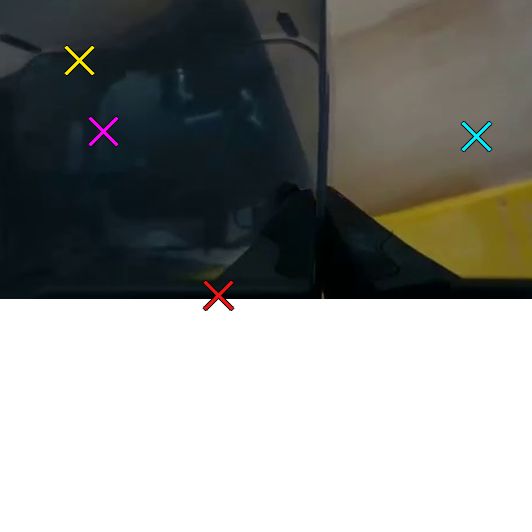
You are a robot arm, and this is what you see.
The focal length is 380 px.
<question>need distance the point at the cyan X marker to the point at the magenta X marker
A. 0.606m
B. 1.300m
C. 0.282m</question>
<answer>C</answer>
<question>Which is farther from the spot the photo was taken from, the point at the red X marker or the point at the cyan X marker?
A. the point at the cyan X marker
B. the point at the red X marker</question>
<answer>A</answer>
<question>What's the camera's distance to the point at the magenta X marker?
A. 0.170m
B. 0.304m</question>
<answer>B</answer>
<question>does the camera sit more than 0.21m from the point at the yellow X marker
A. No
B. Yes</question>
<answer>B</answer>
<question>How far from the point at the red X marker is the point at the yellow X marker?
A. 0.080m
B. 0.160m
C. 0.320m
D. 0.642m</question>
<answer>C</answer>
